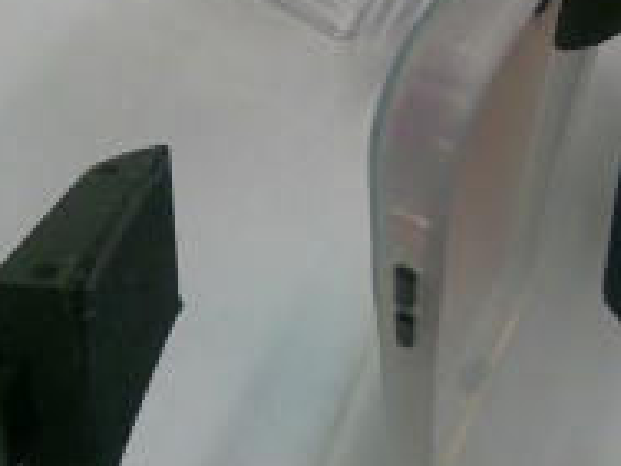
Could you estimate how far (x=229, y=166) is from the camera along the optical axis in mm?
262

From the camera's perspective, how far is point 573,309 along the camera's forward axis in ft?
0.93

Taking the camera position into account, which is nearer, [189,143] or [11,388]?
[11,388]

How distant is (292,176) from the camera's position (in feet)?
0.88

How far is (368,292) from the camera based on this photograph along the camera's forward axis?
0.26 metres

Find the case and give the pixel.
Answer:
(480, 153)

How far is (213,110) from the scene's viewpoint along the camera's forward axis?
273 mm

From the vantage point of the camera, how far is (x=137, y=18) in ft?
0.93

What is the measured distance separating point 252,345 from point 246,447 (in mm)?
32

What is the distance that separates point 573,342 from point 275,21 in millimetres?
180

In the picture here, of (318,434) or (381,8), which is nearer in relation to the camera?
(318,434)

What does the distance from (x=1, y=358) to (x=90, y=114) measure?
0.636 ft

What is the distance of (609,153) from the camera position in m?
0.34

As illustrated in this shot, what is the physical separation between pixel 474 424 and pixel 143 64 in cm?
17.8

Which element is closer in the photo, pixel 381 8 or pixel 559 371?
pixel 559 371

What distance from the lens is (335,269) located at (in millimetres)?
256

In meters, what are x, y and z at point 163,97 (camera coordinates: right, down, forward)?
(-0.055, -0.051, 0.268)

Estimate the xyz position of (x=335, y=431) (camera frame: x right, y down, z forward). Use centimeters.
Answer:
(0.8, 6.1, 22.6)
